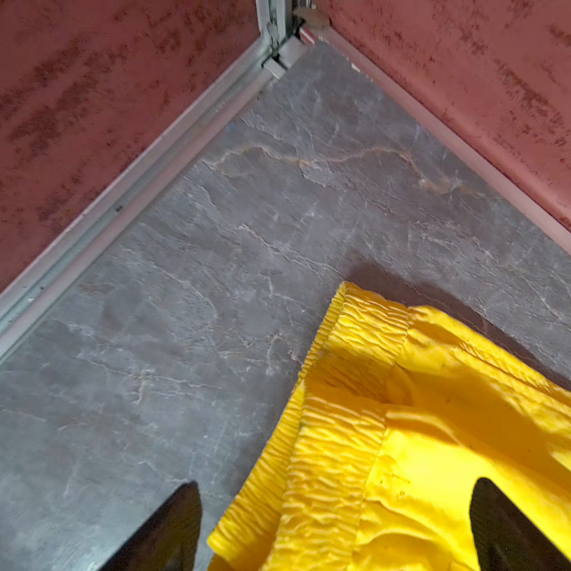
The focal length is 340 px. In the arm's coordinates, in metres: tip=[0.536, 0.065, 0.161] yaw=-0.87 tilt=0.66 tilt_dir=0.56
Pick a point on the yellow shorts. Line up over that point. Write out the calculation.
Yellow shorts: pixel (415, 411)
Where the gripper would land: (315, 444)
Gap right in the picture ≈ 0.054 m
Gap up in the picture ≈ 0.013 m
Picture right, in the arm's axes = (cos(yaw), sin(yaw)) = (cos(-0.87), sin(-0.87)) = (0.645, -0.764)
Picture up, in the arm's axes = (-sin(yaw), cos(yaw)) = (0.764, 0.645)
Move = gap right × picture right + gap up × picture up = 0.054 × (0.645, -0.764) + 0.013 × (0.764, 0.645) = (0.045, -0.033) m
Goal = tip + move = (0.536, 0.065) + (0.045, -0.033) = (0.581, 0.032) m
Length of the move = √(0.045² + (-0.033)²) = 0.056 m
Lined up before the move (within 0.02 m)? 0.056 ≥ 0.02, so no
